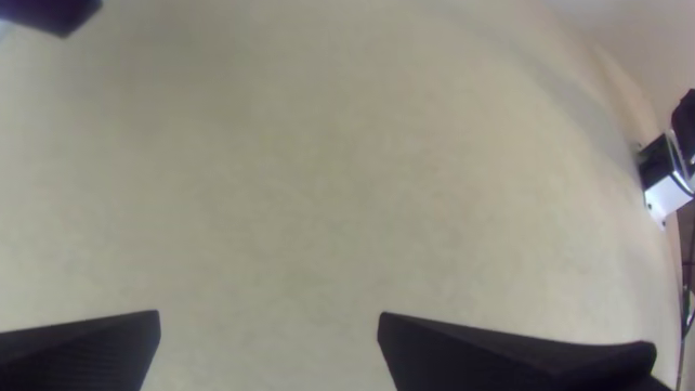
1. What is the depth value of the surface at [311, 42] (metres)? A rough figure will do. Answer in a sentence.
The surface at [311, 42] is at a depth of 0.28 m.
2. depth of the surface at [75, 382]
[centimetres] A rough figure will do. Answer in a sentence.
The distance between the lens and the surface at [75, 382] is 5 cm.
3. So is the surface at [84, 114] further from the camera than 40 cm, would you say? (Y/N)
N
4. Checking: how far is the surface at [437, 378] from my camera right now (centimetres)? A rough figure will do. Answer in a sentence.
The surface at [437, 378] appears at a camera distance of 8 cm.
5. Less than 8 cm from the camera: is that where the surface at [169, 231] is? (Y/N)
N
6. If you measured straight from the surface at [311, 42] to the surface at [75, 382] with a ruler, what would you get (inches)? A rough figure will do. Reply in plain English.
Straight-line distance, the surface at [311, 42] to the surface at [75, 382]: 11 in.
